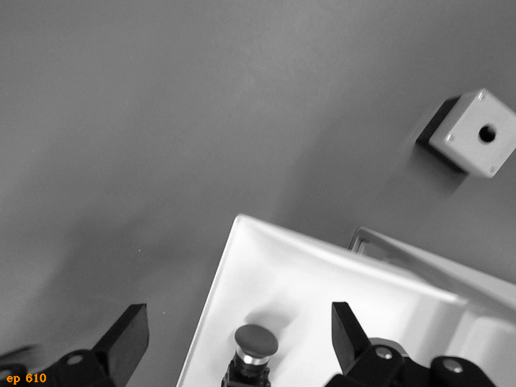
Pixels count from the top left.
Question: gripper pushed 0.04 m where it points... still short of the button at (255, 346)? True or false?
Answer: true

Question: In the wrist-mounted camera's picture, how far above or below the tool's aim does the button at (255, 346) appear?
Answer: down: 0.076 m

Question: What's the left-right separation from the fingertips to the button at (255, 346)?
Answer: right: 0.008 m

